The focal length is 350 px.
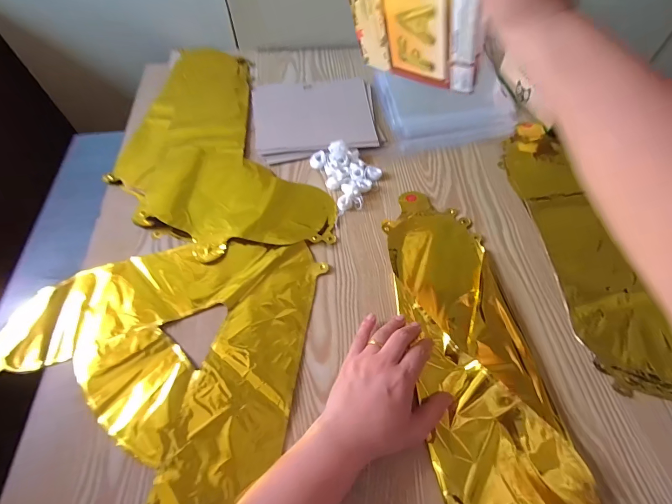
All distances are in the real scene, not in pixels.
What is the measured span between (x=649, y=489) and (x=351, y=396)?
0.283 metres

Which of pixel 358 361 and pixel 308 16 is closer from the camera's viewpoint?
pixel 358 361

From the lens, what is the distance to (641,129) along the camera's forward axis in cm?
20.7

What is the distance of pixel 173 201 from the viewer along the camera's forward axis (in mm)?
487

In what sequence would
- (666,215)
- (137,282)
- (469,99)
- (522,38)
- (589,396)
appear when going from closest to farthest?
(666,215)
(522,38)
(589,396)
(137,282)
(469,99)

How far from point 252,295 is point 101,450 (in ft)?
0.679

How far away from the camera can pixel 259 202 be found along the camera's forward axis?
0.500 metres

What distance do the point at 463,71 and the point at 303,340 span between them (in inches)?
13.69

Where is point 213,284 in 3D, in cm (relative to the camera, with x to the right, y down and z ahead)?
(-15.1, 4.0, 43.2)

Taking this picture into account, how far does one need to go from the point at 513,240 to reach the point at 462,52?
0.789ft

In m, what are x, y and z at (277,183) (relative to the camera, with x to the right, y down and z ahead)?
(-0.088, -0.102, 0.523)

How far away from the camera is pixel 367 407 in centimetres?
31.3

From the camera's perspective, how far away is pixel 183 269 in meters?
0.443

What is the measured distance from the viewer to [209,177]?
0.522 metres

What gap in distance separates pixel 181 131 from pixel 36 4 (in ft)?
1.791

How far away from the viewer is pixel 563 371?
0.373 metres

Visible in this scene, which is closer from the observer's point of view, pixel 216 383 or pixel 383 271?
pixel 216 383

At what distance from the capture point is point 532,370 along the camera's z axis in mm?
368

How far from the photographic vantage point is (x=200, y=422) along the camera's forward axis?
0.347 m

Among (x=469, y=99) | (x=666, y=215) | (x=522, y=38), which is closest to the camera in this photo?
(x=666, y=215)

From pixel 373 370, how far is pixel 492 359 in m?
0.137

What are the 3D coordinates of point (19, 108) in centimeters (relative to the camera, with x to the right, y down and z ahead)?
(-86.0, -39.2, 95.3)

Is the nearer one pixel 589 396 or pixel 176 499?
pixel 176 499
